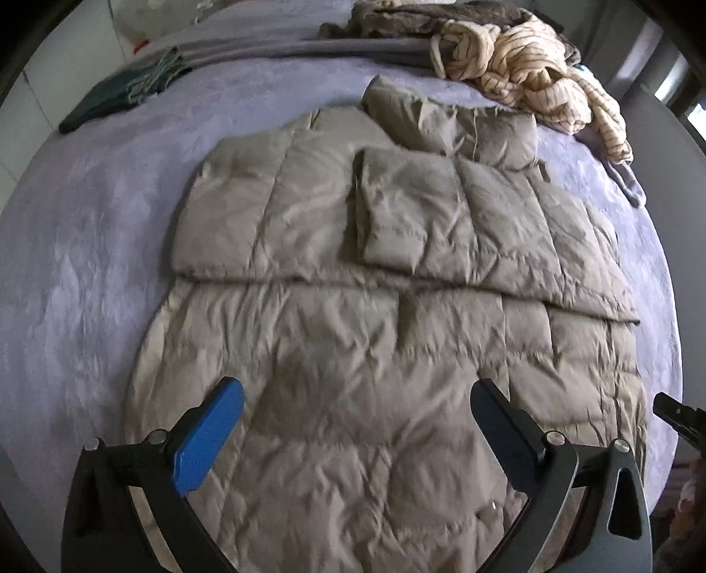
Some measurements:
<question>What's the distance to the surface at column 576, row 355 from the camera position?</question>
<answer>18.2 cm</answer>
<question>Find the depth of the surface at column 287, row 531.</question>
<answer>12.5 cm</answer>
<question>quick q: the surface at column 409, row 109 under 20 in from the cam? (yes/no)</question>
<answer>yes</answer>
